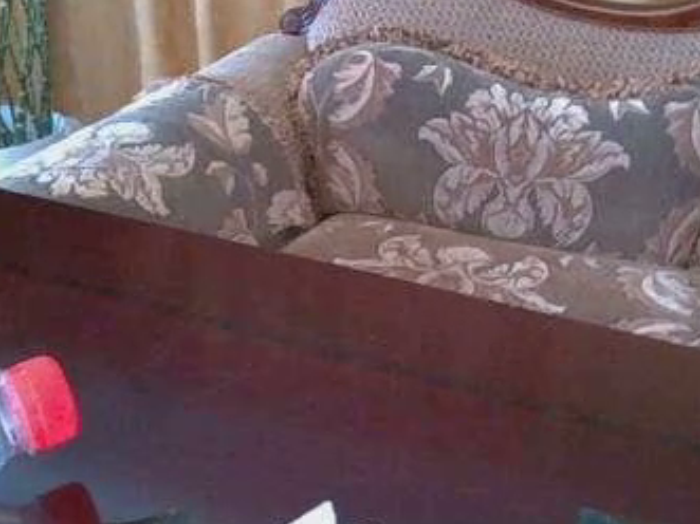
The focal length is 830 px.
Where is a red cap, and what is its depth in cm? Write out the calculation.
Location: (45, 413)
Opposite edges: (25, 362), (58, 445)
Apparent size = √((58 - 25)² + (445 - 362)²) = 89 px
Real size ≈ 3.1 cm
Depth = focal length · real size / apparent size = 830 · 3.1 / 89 = 28.9 cm
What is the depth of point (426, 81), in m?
1.311
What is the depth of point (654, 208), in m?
1.255
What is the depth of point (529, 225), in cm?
130.5
